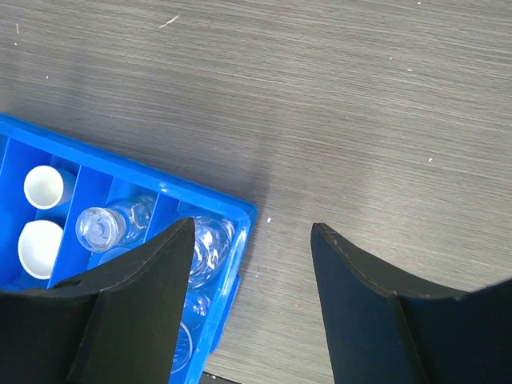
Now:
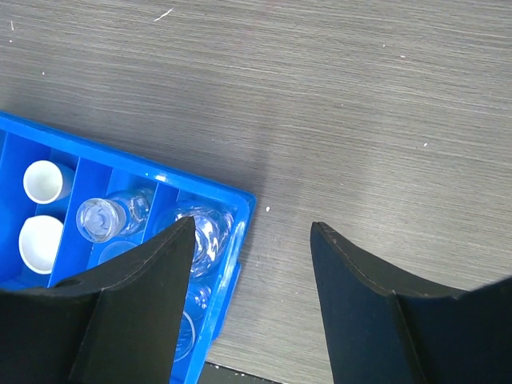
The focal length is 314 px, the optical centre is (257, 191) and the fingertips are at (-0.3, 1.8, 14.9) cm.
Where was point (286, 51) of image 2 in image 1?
[292, 61]
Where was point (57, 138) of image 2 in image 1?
[58, 145]
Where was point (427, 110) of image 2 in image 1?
[433, 124]
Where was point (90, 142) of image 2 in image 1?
[92, 148]
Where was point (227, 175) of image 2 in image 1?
[229, 185]
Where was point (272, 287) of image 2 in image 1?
[271, 299]
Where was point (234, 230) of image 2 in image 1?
[234, 242]
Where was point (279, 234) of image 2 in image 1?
[280, 245]
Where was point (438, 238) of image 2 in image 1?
[441, 254]
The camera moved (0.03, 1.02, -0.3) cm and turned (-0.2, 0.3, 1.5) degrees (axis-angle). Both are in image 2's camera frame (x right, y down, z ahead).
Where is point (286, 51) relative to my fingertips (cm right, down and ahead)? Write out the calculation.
Match in image 1: (292, 61)
Lens distortion: small
With the camera's turn undone = (292, 61) rotated by (0.2, -0.3, -1.5) degrees = (287, 59)
Disparity in y = 59 - 51 = 8 px, too small to triangulate
Depth by eye ≈ 32.5 cm
Right of the camera = (x - centre x) × depth / focal length = (286 - 257) × 32.5 / 314 = 3.0 cm
Down from the camera = (y - centre y) × depth / focal length = (51 - 191) × 32.5 / 314 = -14.5 cm
Offset = (right, down, depth) - fingertips = (3.0, -14.5, 32.5) - (-0.3, 1.8, 14.9) = (3.3, -16.3, 17.6) cm
Between the fingers? no
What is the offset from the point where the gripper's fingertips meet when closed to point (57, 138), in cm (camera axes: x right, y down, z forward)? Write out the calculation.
Match in image 1: (58, 145)
Lens distortion: small
With the camera's turn undone = (58, 145) rotated by (0.2, -0.3, -1.5) degrees = (54, 149)
Disparity in y = 149 - 138 = 11 px
Pixels from centre = 149 - 191 = -42 px
Depth = (focal length × move down - pixels from centre × move ahead) / disparity = (314 × 1.02 - (-42) × (-0.3)) / 11 = (320.28 - 12.6) / 11 = 307.68 / 11 = 28.0 cm
Right of the camera ≈ -18.1 cm
Down from the camera ≈ -4.8 cm
Offset = (right, down, depth) - fingertips = (-18.1, -4.8, 28.0) - (-0.3, 1.8, 14.9) = (-17.8, -6.6, 13.1) cm
Between the fingers? no
